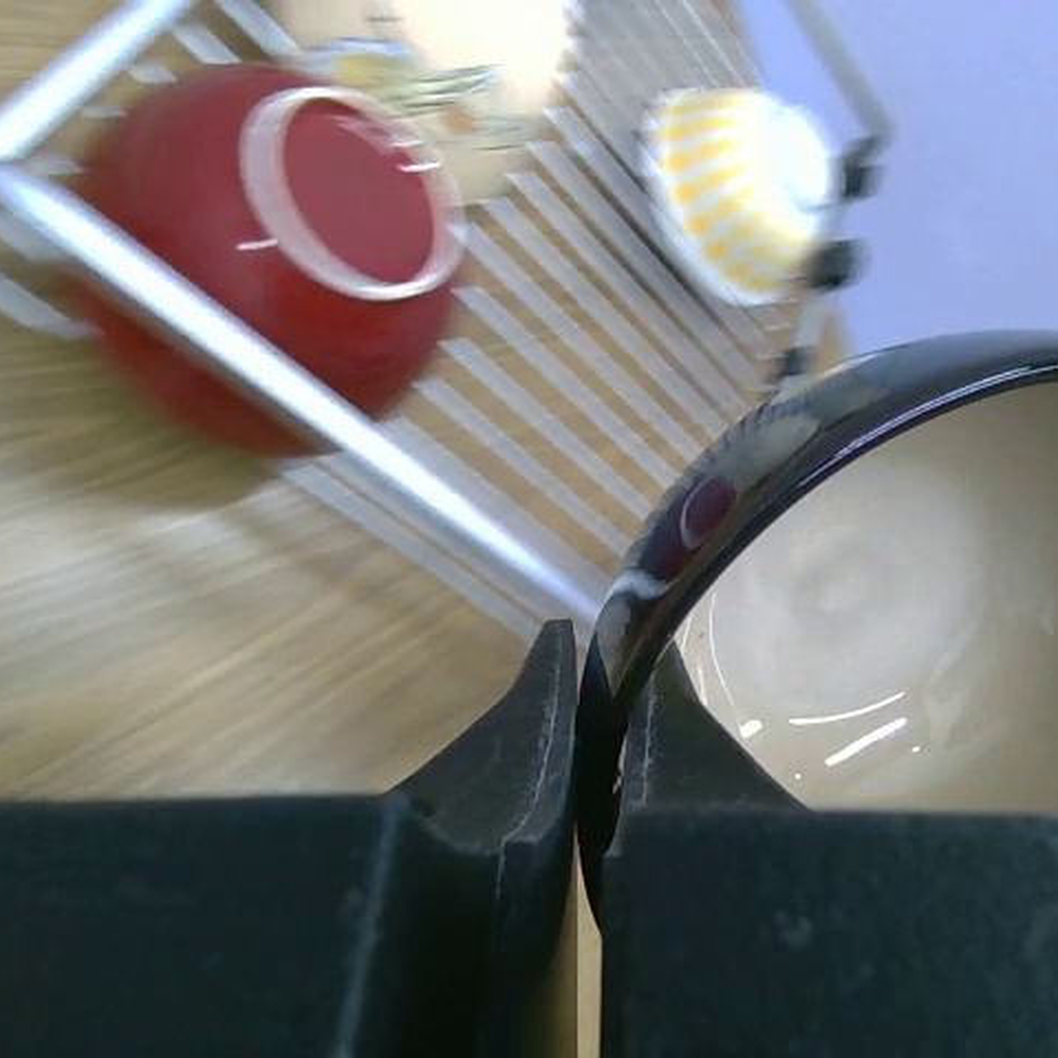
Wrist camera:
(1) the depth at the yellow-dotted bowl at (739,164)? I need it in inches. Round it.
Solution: 17
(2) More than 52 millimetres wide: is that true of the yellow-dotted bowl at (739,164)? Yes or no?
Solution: Yes.
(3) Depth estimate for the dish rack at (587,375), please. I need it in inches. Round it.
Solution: 18
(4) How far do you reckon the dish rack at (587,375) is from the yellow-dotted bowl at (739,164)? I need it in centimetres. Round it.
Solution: 13
